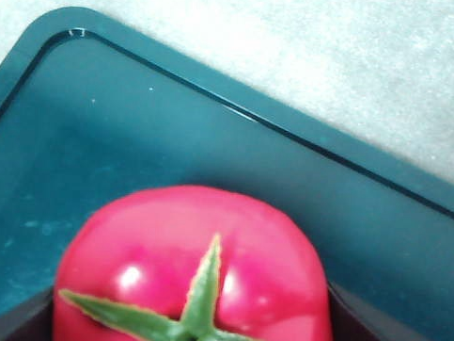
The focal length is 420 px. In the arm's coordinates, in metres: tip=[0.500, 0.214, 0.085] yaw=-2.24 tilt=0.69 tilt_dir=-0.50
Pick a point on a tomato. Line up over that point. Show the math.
Tomato: at (190, 301)
Going straight down, the gripper lands at: (196, 298)
Gap right in the image ≈ 0.002 m
Gap up in the image ≈ -0.003 m
Image right, in the arm's axes = (cos(yaw), sin(yaw)) = (cos(-2.24), sin(-2.24)) = (-0.620, -0.784)
Image up, in the arm's axes = (-sin(yaw), cos(yaw)) = (0.784, -0.620)
Move = gap right × image right + gap up × image up = 0.002 × (-0.620, -0.784) + (-0.003) × (0.784, -0.620) = (-0.004, 0.000) m
Target = tip + move = (0.500, 0.214) + (-0.004, 0.000) = (0.496, 0.214) m
Length of the move = √((-0.004)² + 0.000²) = 0.004 m
Lined up before moving (within 0.02 m)? 0.004 < 0.02, so yes
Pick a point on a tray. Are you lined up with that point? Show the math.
Tray: at (26, 160)
Going straight down, the gripper lands at: (196, 298)
Gap right in the image ≈ -0.077 m
Gap up in the image ≈ 0.058 m
Image right, in the arm's axes = (cos(yaw), sin(yaw)) = (cos(-2.24), sin(-2.24)) = (-0.620, -0.784)
Image up, in the arm's axes = (-sin(yaw), cos(yaw)) = (0.784, -0.620)
Move = gap right × image right + gap up × image up = -0.077 × (-0.620, -0.784) + 0.058 × (0.784, -0.620) = (0.093, 0.024) m
Target = tip + move = (0.500, 0.214) + (0.093, 0.024) = (0.593, 0.238) m
Length of the move = √(0.093² + 0.024²) = 0.096 m
Lined up (within 0.02 m)? 0.096 ≥ 0.02, so no
